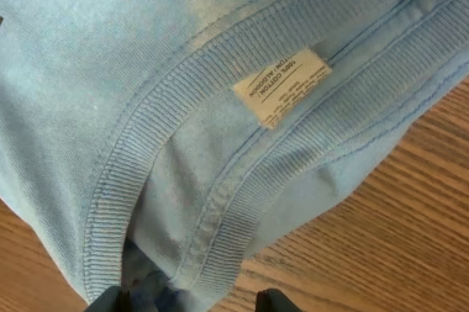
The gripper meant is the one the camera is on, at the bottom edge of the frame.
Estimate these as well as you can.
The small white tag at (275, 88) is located 7.5 cm from the end effector's fingertips.
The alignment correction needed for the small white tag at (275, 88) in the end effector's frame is 2.7 cm to the right and 3.9 cm up.
